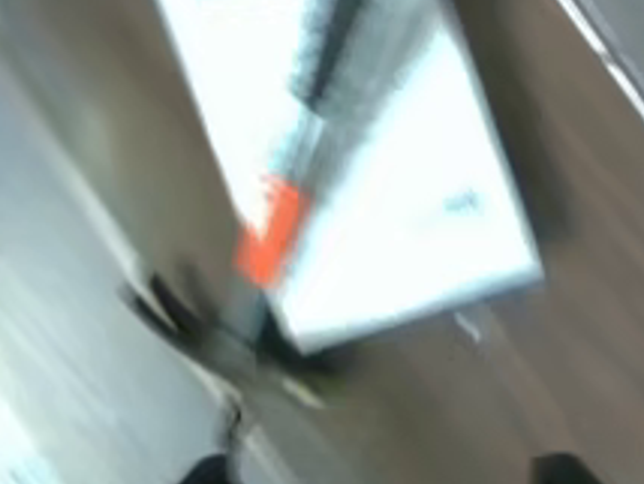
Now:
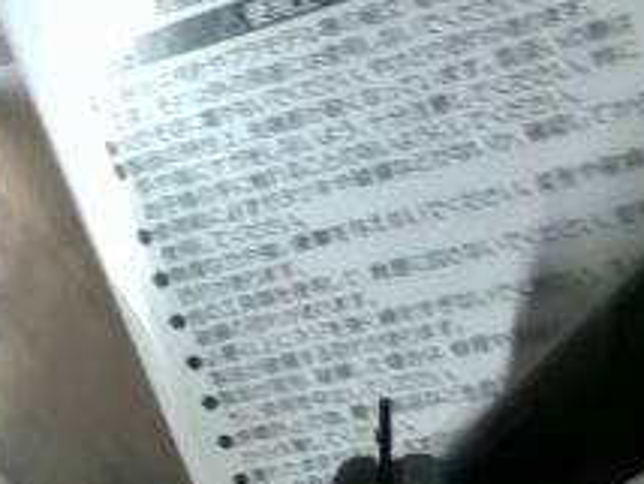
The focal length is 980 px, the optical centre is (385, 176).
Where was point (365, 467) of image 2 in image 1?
on the gripper
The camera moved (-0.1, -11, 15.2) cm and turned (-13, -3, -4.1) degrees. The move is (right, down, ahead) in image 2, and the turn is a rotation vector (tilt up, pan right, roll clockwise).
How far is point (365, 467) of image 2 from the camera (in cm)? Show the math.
In image 1: it moves with the camera, so can't triangulate
Depth ~ 8.9 cm
